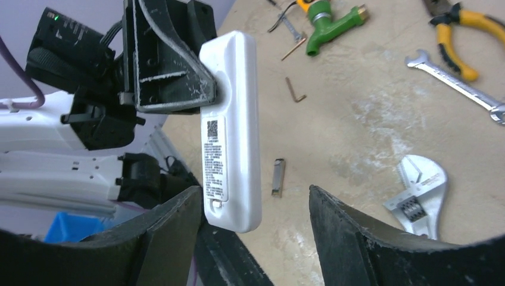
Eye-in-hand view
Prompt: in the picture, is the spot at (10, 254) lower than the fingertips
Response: Yes.

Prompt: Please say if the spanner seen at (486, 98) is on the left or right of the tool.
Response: Right.

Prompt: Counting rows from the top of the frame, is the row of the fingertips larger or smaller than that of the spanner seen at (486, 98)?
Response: Larger.

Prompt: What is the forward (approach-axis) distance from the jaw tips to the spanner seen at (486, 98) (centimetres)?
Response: About 12.9 cm.

